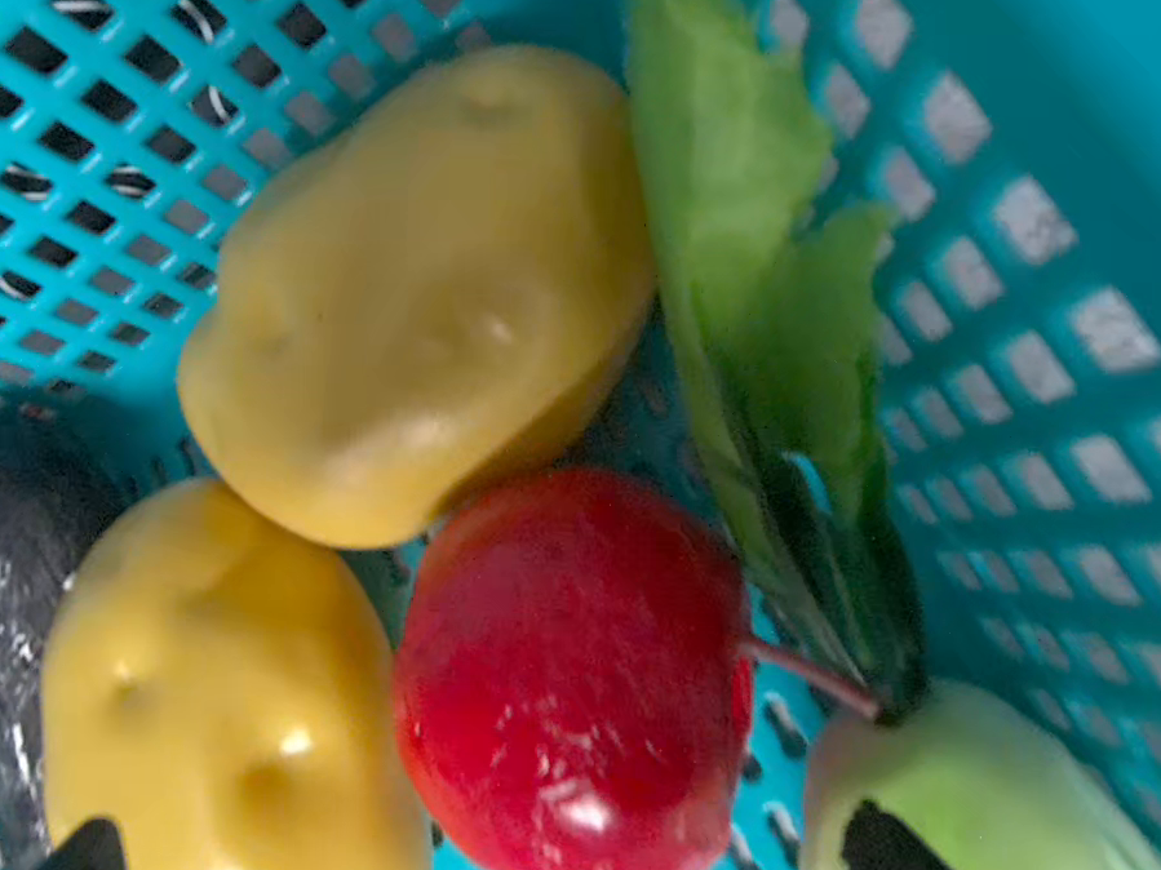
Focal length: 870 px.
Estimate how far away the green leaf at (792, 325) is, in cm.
9.8
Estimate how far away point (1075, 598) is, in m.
0.10
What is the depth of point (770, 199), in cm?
9.0
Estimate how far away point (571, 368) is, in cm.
13.4
